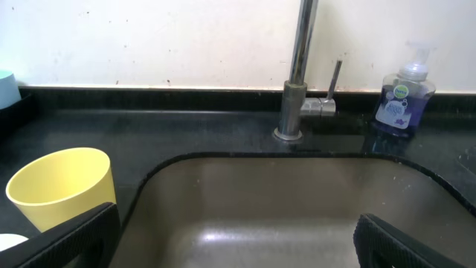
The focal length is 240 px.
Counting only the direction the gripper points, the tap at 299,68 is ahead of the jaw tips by 31.1cm.
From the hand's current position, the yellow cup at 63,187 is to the left.
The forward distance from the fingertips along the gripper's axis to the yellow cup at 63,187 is 11.1cm.
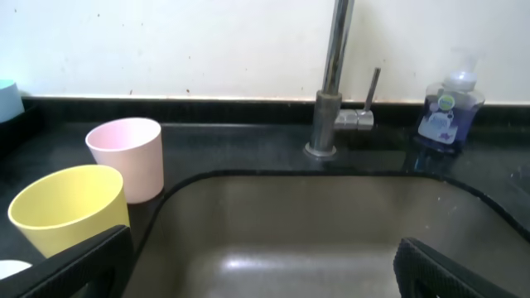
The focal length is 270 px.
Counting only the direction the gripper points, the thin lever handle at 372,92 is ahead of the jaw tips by 32.5cm.
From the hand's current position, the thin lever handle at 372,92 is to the right.
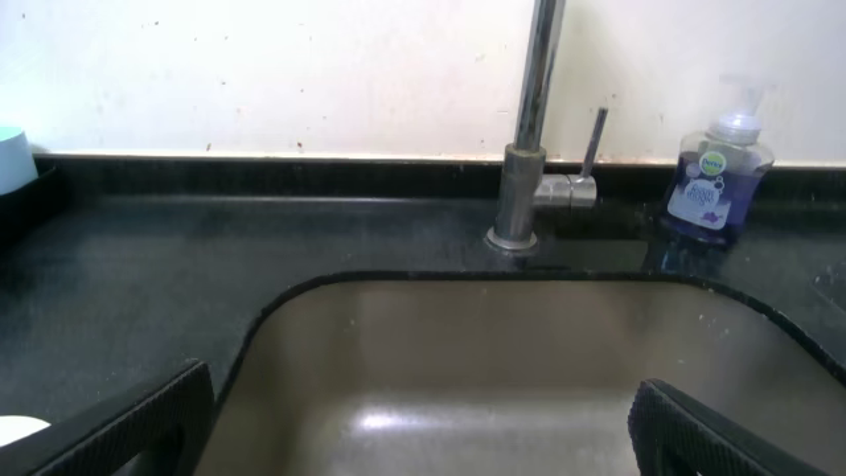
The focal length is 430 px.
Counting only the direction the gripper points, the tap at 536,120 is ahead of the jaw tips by 31.0cm.
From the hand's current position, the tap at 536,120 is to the right.
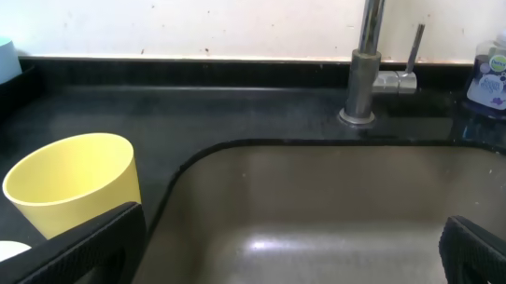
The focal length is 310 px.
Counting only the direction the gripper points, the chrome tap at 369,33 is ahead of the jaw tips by 31.1cm.
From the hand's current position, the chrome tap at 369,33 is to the right.
